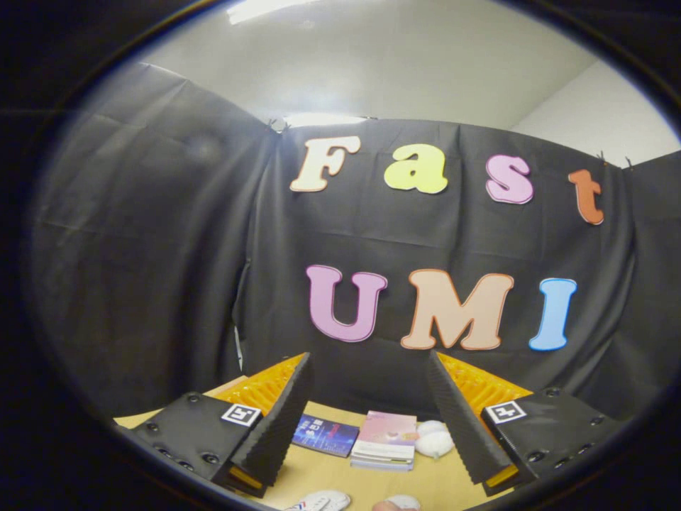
How far off is the spot at pixel <316, 204> from whoever took this picture? Roughly is fine.
Answer:
99 cm
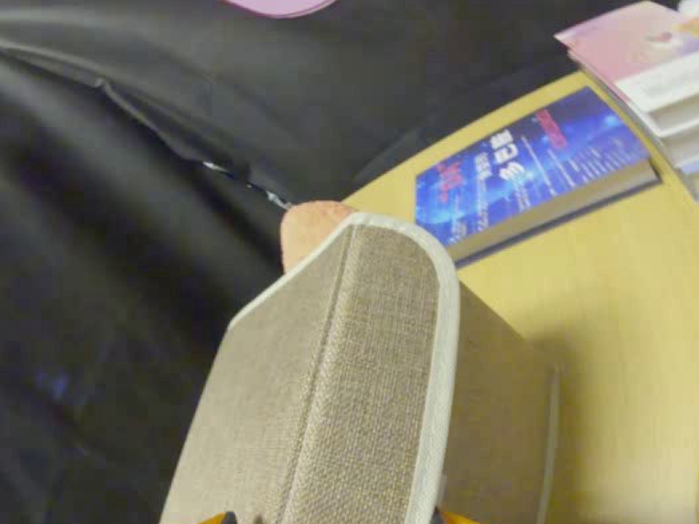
How far off is the spot at pixel <427, 96> from whoever took this picture? Roughly is fine.
Answer:
75 cm
